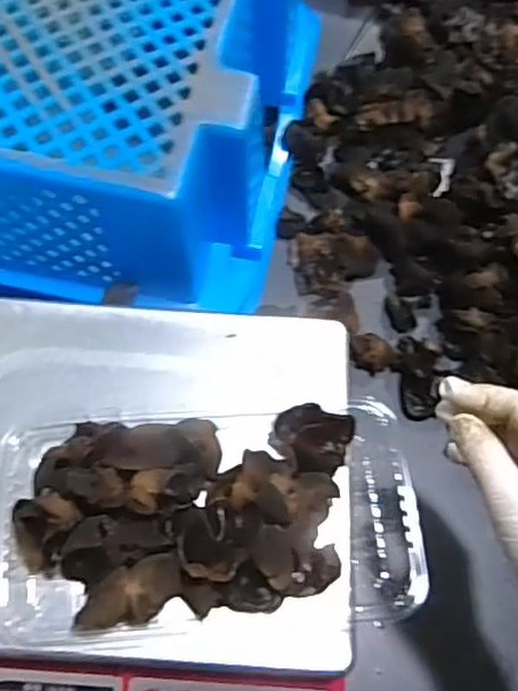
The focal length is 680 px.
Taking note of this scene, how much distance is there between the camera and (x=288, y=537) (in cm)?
37.1

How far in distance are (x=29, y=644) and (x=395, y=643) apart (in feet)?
0.827

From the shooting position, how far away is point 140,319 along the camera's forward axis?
46.3 centimetres

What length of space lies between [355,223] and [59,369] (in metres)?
0.308

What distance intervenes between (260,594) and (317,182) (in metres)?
0.398

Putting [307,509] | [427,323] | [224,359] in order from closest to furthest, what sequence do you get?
[307,509], [224,359], [427,323]

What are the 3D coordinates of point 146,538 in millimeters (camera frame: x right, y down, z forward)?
(-65, 109, 386)

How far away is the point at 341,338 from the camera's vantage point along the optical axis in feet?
1.539

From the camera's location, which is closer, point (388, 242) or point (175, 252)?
point (175, 252)

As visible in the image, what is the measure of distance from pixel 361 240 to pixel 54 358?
0.996 ft

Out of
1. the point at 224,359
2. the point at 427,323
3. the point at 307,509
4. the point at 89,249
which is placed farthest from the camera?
the point at 427,323

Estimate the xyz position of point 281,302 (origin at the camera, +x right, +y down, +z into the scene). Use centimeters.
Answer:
(1.8, -3.8, 59.0)

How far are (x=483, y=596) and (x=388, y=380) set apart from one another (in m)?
0.176

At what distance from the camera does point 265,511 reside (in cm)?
36.6

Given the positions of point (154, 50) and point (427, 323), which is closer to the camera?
point (154, 50)

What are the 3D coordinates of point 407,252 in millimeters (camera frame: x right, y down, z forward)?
(130, -82, 610)

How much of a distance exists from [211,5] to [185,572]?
40.7 cm

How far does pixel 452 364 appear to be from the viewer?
0.580 metres

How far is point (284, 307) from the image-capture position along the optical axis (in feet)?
1.923

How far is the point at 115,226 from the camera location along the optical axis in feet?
1.561

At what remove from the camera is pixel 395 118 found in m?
0.658

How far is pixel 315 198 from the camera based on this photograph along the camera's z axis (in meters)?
0.638

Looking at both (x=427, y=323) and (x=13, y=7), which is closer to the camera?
(x=13, y=7)
